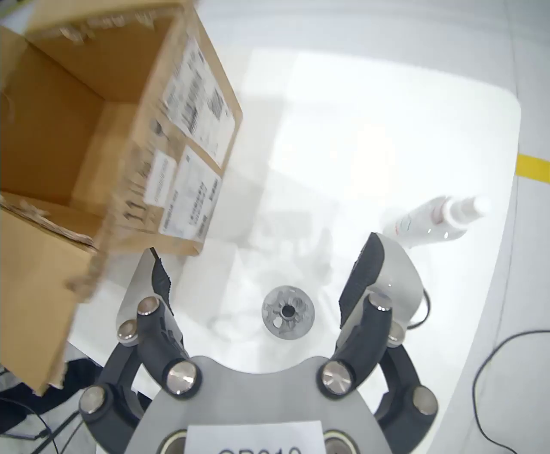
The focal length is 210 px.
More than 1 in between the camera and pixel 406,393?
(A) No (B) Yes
(B)
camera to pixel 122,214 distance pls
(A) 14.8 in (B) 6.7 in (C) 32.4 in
(B)
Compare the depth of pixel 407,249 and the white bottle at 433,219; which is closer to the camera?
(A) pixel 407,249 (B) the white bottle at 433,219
(B)
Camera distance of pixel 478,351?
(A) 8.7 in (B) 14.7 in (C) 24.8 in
(A)
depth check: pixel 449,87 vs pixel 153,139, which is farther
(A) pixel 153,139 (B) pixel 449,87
(B)
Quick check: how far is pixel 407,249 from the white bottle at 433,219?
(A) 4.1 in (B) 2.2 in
(A)
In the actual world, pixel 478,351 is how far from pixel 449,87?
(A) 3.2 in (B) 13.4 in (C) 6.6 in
(B)
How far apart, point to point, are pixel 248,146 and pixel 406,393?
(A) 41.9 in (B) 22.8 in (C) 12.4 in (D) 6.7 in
(C)
